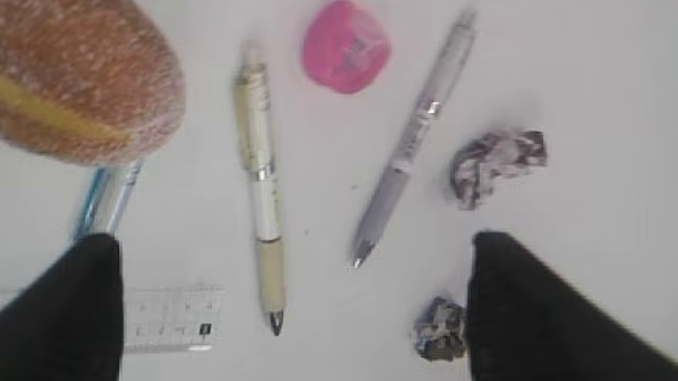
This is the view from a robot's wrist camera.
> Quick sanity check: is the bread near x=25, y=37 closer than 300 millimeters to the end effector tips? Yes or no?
yes
